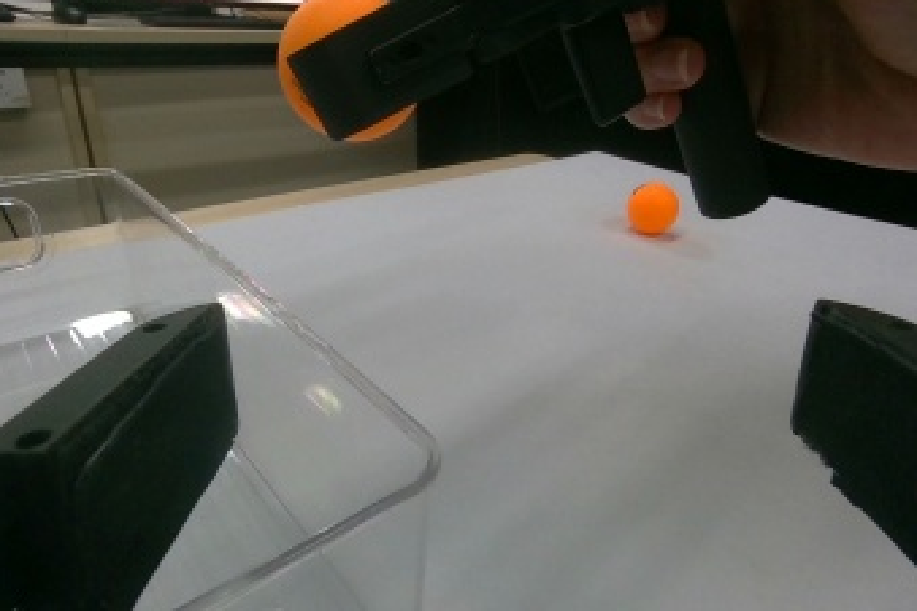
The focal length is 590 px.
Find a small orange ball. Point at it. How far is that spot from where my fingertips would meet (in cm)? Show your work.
Where the fingertips would meet: pixel (505, 325), depth: about 11.4 cm
Small orange ball: pixel (655, 201), depth: about 45.2 cm
Ahead = object depth - fingertip depth = 45.2 - 11.4 = 33.8 cm
Right of the fingertips: about 14.5 cm
Down from the fingertips: about -7.4 cm
Total distance = sqrt(ahead^2 + right^2 + down^2) = sqrt(33.8^2 + 14.5^2 + (-7.4)^2) = 37.5 cm
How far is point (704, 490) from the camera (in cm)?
21.9
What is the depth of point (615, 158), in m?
0.70
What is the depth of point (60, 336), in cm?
28.3
